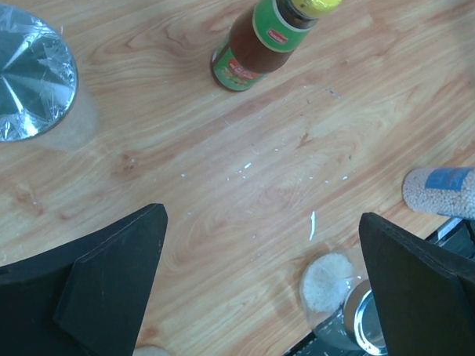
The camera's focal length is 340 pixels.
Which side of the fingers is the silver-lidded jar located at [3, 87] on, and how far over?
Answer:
left 12.9 centimeters
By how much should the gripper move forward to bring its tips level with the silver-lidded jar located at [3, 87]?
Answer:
5.5 centimeters
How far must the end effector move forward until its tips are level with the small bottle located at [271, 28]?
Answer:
13.8 centimeters
